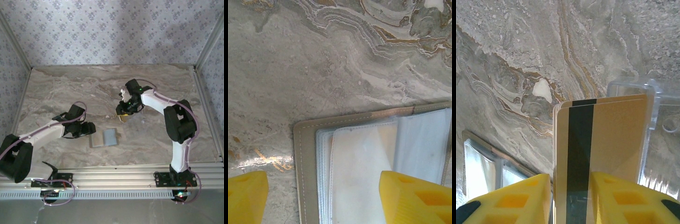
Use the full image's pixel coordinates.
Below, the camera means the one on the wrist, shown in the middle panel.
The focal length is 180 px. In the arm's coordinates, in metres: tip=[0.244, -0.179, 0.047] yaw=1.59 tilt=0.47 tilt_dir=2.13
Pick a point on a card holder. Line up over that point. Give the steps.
Card holder: pixel (356, 168)
Spot straight below the gripper: (302, 154)
Gap right in the picture ≈ 0.042 m
Gap up in the picture ≈ -0.018 m
Picture right, in the arm's axes = (cos(yaw), sin(yaw)) = (cos(1.59), sin(1.59)) = (-0.019, 1.000)
Picture up, in the arm's axes = (-sin(yaw), cos(yaw)) = (-1.000, -0.019)
Move = gap right × picture right + gap up × picture up = 0.042 × (-0.019, 1.000) + (-0.018) × (-1.000, -0.019) = (0.017, 0.042) m
Goal = tip + move = (0.244, -0.179) + (0.017, 0.042) = (0.261, -0.137) m
Distance to move = √(0.017² + 0.042²) = 0.045 m
Lined up before the move (within 0.02 m)? 0.045 ≥ 0.02, so no
